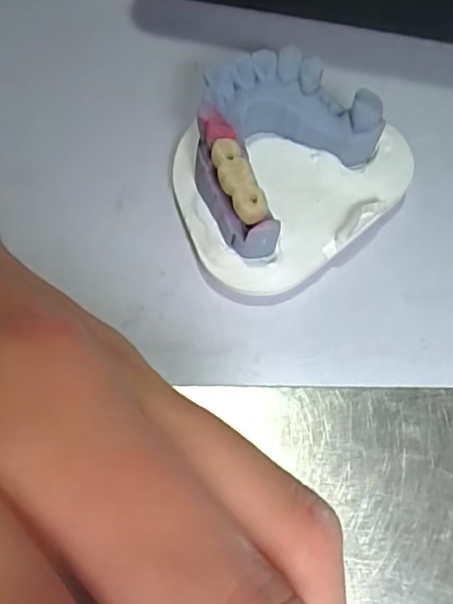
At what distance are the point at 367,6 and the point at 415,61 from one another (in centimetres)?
2.6

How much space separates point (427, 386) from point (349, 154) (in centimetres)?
7.5

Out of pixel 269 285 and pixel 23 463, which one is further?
pixel 269 285

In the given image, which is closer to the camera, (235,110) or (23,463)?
(23,463)

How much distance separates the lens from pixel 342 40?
8.13 inches

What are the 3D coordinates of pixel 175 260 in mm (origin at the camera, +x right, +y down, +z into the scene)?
(-16, -13, 173)

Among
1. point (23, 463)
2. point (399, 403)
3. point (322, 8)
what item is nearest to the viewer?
point (23, 463)

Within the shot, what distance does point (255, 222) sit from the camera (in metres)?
0.153

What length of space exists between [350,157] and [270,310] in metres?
0.055

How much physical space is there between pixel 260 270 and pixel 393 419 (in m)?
0.057

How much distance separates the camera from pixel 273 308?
0.168 m

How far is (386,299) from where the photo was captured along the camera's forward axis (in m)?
0.168

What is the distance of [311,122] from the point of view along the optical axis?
0.565 feet

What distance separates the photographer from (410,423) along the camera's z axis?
0.499ft

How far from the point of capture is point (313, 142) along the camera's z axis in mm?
176

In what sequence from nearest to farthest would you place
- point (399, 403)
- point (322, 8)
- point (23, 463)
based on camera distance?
point (23, 463), point (399, 403), point (322, 8)

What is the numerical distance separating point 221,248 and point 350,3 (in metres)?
0.110

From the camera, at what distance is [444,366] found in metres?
0.159

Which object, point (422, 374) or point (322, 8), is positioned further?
point (322, 8)

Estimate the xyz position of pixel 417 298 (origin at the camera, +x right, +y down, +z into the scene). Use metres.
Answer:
(0.058, -0.001, 0.168)

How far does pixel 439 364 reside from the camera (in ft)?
0.522

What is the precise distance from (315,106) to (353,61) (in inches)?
1.82

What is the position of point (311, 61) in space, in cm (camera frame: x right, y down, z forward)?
(2.5, -7.1, 16.4)
